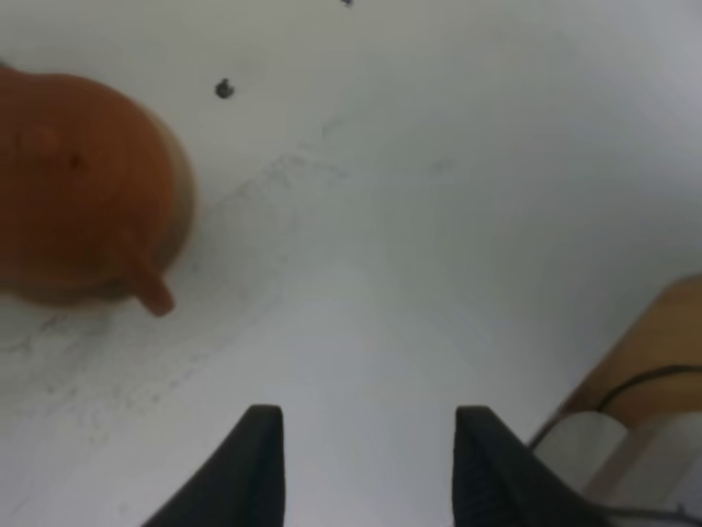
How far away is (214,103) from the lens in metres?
0.347

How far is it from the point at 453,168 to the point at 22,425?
242 millimetres

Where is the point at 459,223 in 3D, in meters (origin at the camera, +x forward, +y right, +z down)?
(0.350, 0.057, -0.019)

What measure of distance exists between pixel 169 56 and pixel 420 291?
178 millimetres

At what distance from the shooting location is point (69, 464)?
0.301 metres

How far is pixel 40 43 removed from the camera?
0.343 metres

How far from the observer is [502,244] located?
1.150ft

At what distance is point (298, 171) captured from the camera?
345 mm

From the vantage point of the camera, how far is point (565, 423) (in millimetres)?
338

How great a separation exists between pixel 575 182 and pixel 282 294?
16.9 centimetres

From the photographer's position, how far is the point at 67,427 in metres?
0.304

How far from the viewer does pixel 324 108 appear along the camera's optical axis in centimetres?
35.4

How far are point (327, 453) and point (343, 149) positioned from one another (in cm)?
15.3

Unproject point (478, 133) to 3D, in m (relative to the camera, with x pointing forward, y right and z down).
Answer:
(0.362, 0.070, -0.068)

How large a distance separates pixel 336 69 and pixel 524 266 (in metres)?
0.145

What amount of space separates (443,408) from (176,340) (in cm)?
13.3

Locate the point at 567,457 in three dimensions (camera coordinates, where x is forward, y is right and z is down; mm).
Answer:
(335, 108, 98)

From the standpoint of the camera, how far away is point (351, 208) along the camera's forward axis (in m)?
0.344
